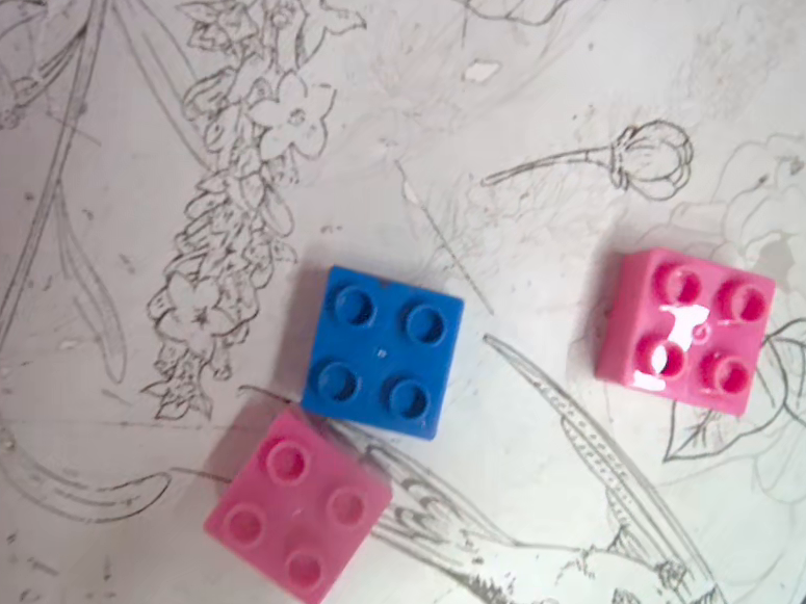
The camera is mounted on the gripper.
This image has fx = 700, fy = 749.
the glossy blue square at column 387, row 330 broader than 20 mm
Yes
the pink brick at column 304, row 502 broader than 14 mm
Yes
